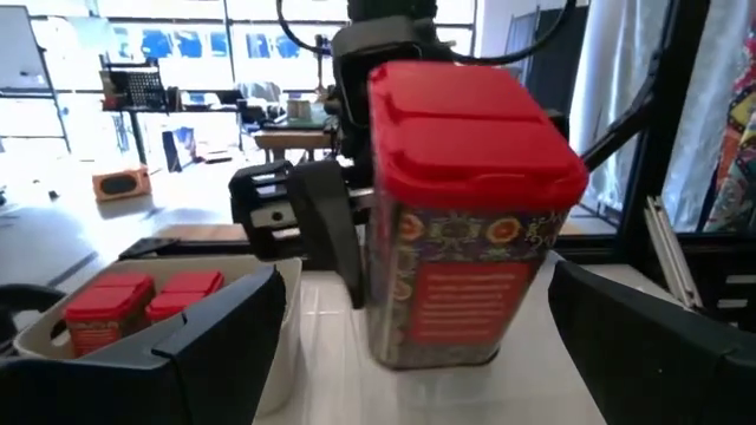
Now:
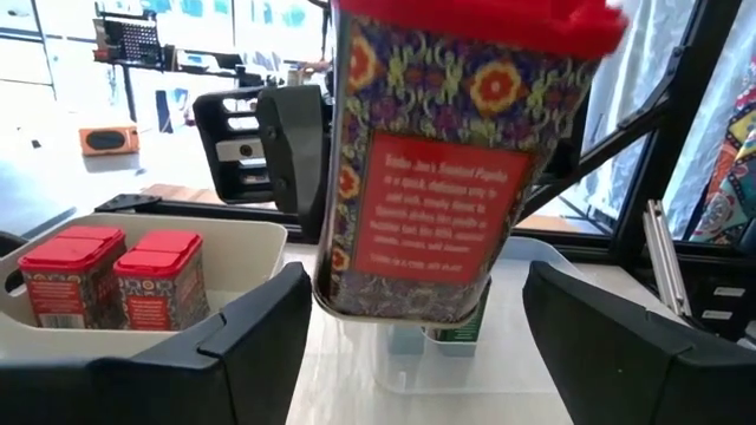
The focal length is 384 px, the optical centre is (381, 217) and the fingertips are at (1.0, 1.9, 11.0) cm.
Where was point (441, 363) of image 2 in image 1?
[460, 375]
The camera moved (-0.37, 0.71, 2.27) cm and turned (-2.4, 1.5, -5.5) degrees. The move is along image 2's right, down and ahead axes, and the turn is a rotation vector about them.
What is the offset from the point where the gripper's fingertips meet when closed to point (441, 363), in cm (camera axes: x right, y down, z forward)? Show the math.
Same point in image 1: (460, 375)
Lens distortion: small
With the camera's turn undone = (460, 375) rotated by (2.4, -1.5, 5.5) degrees = (434, 362)
Parallax in x = 434 - 441 = -7 px, too small to triangulate
Depth by eye ≈ 34.9 cm
Right of the camera = (x - centre x) · depth / focal length = (441 - 381) · 34.9 / 384 = 5.5 cm
Down from the camera = (y - centre y) · depth / focal length = (363 - 217) · 34.9 / 384 = 13.3 cm
Offset = (right, down, depth) - fingertips = (5.5, 13.3, 34.9) - (1.0, 1.9, 11.0) = (4.5, 11.4, 23.9) cm
Is that point where the fingertips would close? no
